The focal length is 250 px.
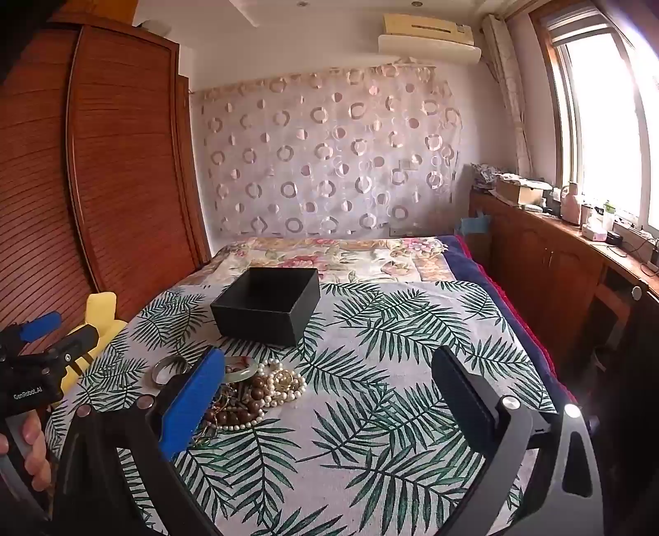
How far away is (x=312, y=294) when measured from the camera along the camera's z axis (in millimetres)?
392

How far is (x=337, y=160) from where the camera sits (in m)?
1.976

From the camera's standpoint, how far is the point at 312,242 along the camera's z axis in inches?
60.54

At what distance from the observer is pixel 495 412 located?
58 mm

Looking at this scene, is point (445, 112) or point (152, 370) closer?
point (152, 370)

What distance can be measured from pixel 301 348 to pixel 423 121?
2.146 metres

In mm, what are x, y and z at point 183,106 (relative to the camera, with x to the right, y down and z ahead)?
(-1296, -1544, 1610)

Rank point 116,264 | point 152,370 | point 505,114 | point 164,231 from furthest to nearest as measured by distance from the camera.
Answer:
point 505,114 > point 164,231 > point 116,264 > point 152,370

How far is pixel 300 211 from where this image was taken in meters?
2.202

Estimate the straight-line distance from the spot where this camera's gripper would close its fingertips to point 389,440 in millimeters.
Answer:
147

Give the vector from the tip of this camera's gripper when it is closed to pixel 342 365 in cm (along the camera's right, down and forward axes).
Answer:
(1.6, 6.9, 16.9)

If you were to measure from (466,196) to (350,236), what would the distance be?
1159 mm

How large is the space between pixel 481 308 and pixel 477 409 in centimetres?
35.9

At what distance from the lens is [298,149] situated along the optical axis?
6.400ft

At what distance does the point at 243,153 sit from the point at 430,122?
165.4cm

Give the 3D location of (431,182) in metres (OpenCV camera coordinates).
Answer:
(0.886, -0.827, 1.948)

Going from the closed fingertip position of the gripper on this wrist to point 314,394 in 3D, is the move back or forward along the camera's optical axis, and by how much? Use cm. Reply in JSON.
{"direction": "forward", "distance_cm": 13.1}

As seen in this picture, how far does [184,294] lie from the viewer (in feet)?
1.640

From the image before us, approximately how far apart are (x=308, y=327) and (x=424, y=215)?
2.024 meters

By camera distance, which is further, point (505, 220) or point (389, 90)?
point (389, 90)

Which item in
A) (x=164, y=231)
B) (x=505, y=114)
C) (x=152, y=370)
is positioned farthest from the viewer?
(x=505, y=114)

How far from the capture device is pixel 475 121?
1.643 metres

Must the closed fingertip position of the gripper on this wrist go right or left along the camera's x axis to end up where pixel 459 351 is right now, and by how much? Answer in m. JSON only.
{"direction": "right", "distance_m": 0.171}

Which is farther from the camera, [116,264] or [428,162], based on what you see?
[428,162]

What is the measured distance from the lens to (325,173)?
203.2 centimetres

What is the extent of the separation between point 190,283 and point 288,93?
1.755 m

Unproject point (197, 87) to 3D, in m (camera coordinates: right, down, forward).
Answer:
(-1.269, -1.851, 1.680)
